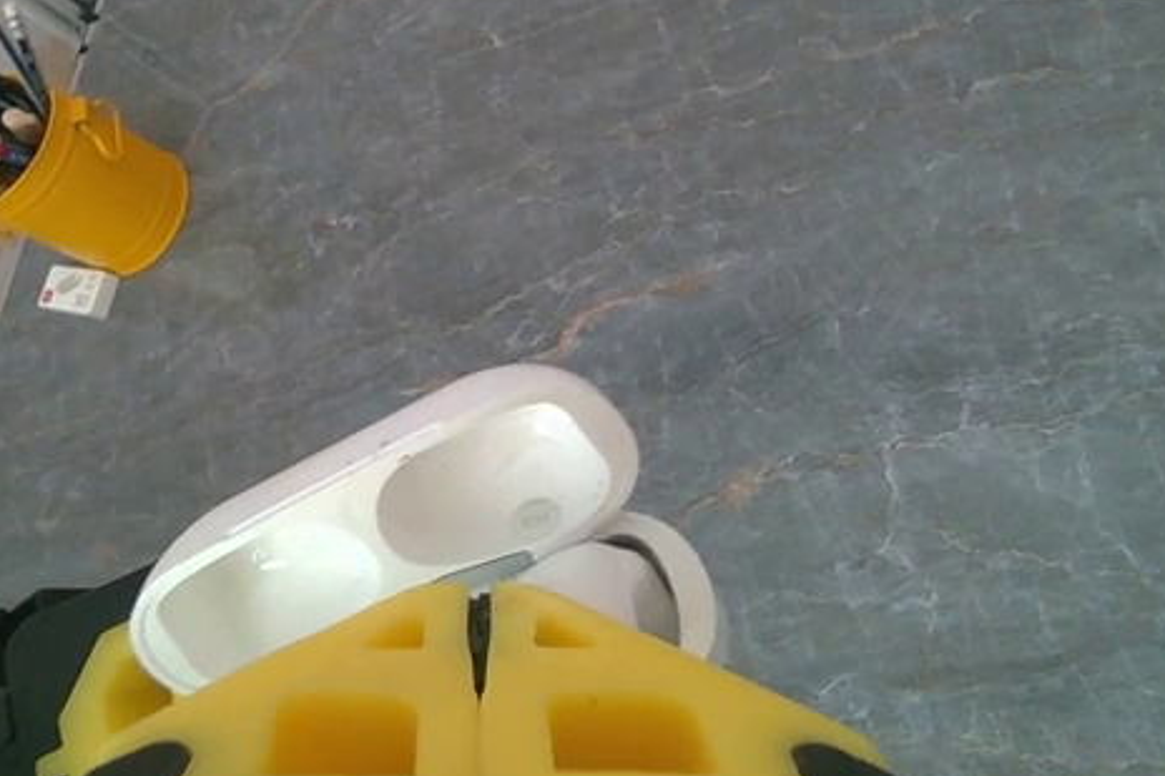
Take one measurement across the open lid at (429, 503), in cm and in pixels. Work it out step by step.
Physical size ≈ 5.9 cm
Edge pixels: (133, 644), (619, 414)
Apparent size = √((619 - 133)² + (644 - 414)²) = 538 px
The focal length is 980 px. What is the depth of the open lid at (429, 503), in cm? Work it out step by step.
Distance = focal length × physical size / apparent size = 980 × 5.9 / 538 = 10.7 cm
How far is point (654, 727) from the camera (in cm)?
7.1
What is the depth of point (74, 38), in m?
0.825
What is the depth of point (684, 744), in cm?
7.0
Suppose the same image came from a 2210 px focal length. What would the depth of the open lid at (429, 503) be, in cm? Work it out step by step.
Distance = focal length × physical size / apparent size = 2210 × 5.9 / 538 = 24.2 cm
